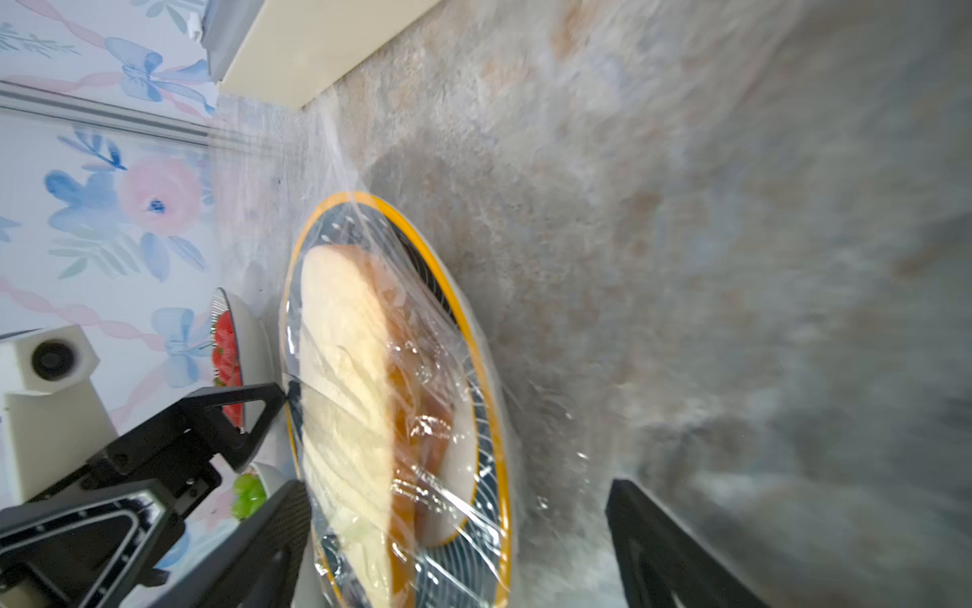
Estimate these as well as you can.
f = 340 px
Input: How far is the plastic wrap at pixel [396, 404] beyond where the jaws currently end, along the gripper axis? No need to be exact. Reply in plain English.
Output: To be level with the plastic wrap at pixel [396, 404], the gripper must still advance 4 cm.
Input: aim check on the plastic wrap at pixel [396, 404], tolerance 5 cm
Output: yes
